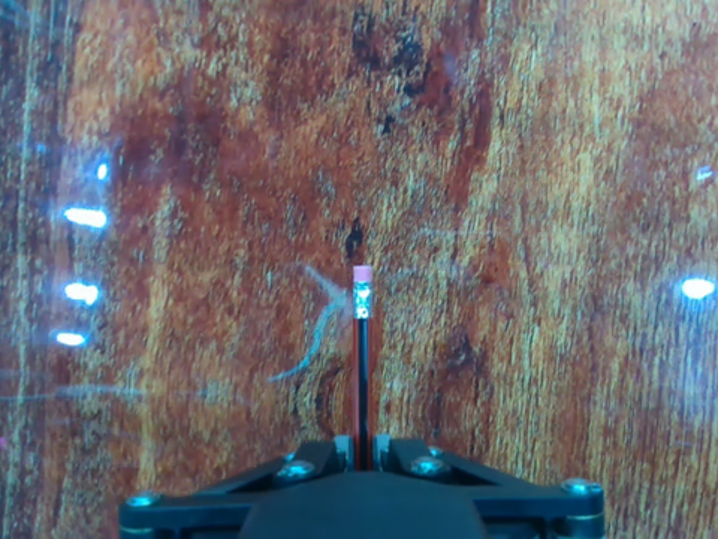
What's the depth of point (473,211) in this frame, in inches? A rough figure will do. 12 inches
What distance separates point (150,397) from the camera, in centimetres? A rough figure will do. 32 centimetres
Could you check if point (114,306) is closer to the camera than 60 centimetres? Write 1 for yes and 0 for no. 1
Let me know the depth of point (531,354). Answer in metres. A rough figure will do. 0.30 metres
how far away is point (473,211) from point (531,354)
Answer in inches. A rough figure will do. 3 inches
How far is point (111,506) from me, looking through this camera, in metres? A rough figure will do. 0.33 metres
